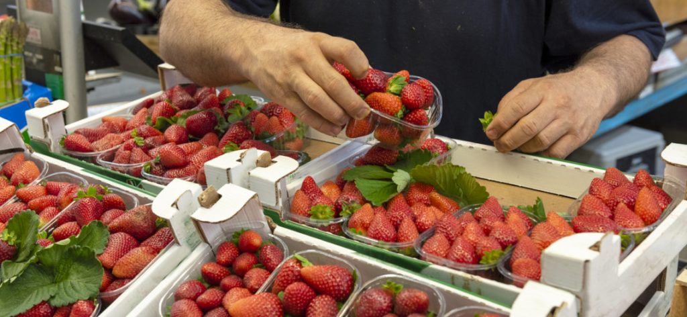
From where this photo was taken, how far away is the strawberry at [329, 281]?
The distance from the camera to the strawberry at [329, 281] comes out to 34.3 inches.
how far apart the clear plastic container at [523, 280] and the strawberry at [329, 281]
Going straight from the clear plastic container at [523, 280] to the strawberry at [329, 281] covers 6.6 inches.
How far away does the clear plastic container at [523, 280] sit from the point where this was shot?
The distance between the lens and the clear plastic container at [523, 280] is 33.7 inches.
